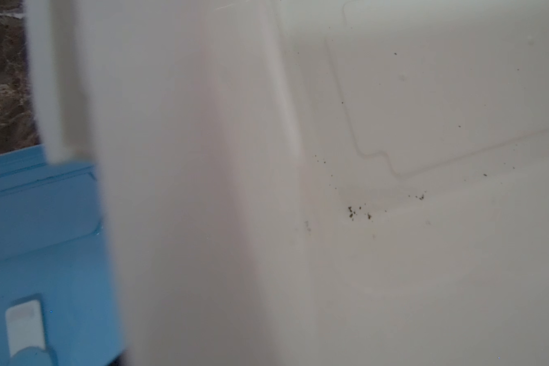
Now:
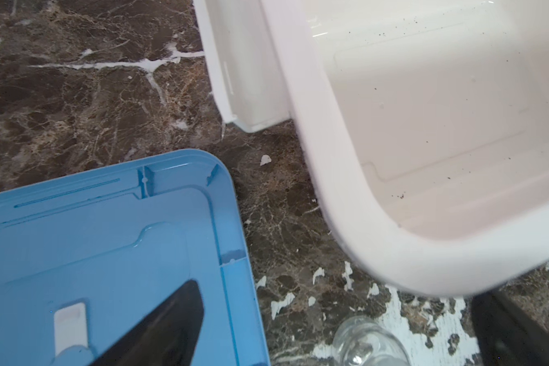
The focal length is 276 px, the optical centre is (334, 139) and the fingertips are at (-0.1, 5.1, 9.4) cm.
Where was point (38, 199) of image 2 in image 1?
out of view
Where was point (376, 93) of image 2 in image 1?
[394, 60]
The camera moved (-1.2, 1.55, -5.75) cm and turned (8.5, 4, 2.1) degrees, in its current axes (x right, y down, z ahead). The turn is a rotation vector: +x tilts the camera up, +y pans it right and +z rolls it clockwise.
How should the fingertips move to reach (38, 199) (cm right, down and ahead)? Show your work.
Match in image 1: out of view, so can't triangulate
Depth ≈ 21.0 cm
Right of the camera ≈ -22.7 cm
Down from the camera ≈ 4.3 cm
From the fingertips = (right, down, depth) − fingertips = (-22.7, 4.3, 21.0) − (-0.1, 5.1, 9.4) = (-22.6, -0.8, 11.6) cm
If I closed now, would that point be between the fingertips? no
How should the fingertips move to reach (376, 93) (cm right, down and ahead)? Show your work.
Match in image 1: (394, 60)
Lens distortion: small
Corrected for the turn = (394, 60) rotated by (-8.5, -4, -2.1) degrees = (370, 102)
Disparity in y = 102 − 93 = 9 px, too small to triangulate
Depth ≈ 28.2 cm
Right of the camera ≈ 4.3 cm
Down from the camera ≈ -4.3 cm
From the fingertips = (right, down, depth) − fingertips = (4.3, -4.3, 28.2) − (-0.1, 5.1, 9.4) = (4.4, -9.4, 18.8) cm
If I closed now, would that point be between the fingertips? no
